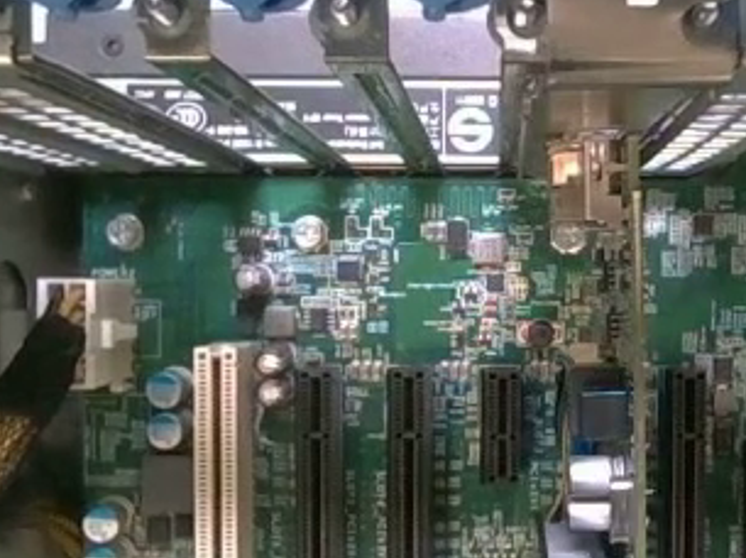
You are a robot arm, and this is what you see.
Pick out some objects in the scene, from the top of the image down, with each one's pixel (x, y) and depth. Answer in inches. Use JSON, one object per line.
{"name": "silver capacitor", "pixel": [253, 280], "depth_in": 8.2}
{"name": "silver capacitor", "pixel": [275, 358], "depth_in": 8.2}
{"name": "black expansion slot", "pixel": [500, 385], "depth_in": 8.4}

